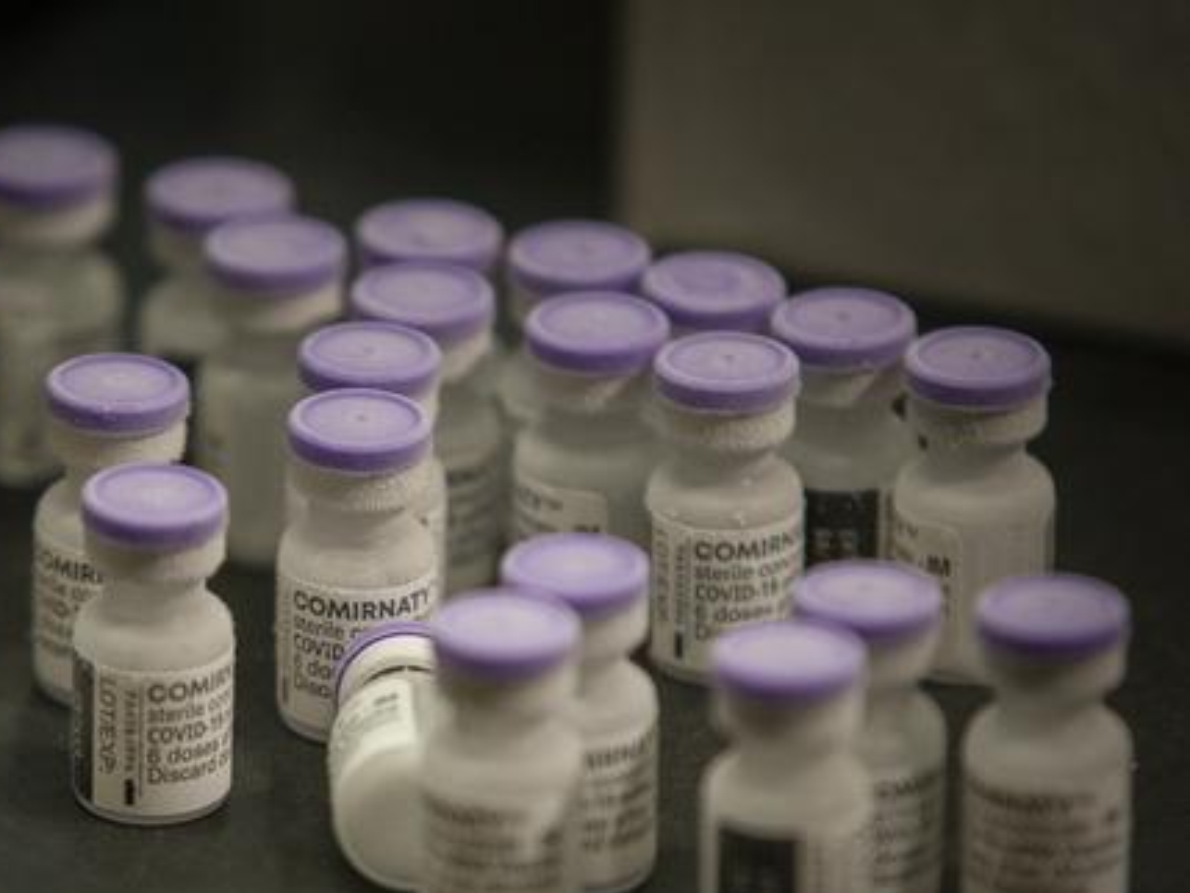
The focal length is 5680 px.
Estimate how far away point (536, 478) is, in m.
0.616
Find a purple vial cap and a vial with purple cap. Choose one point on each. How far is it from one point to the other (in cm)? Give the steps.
Purple vial cap: at (1052, 617), depth ~ 54.3 cm
Vial with purple cap: at (786, 811), depth ~ 53.2 cm
Difference across the image ~ 3.2 cm
Depth difference = 54.3 - 53.2 = 1.1 cm
Total distance = sqrt(difference across the image**2 + depth difference**2) = sqrt(3.2**2 + 1.1**2) = 3.4 cm
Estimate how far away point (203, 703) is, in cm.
57.0
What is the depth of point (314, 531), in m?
0.590
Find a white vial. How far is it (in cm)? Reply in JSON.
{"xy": [500, 783], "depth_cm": 53.6}
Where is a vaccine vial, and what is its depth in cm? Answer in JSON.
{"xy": [1049, 766], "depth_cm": 54.3}
